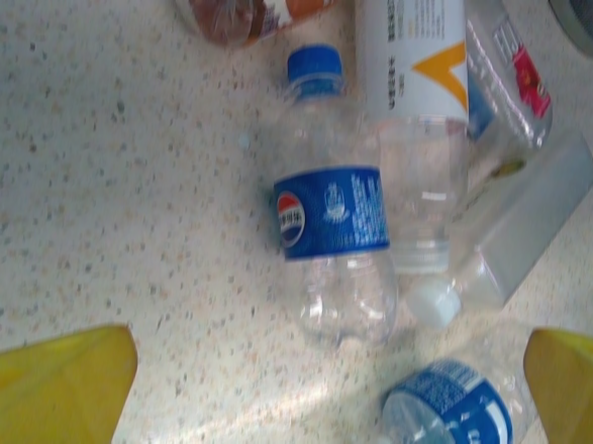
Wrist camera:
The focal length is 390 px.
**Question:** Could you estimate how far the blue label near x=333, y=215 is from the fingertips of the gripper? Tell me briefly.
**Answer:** 9.6 centimetres.

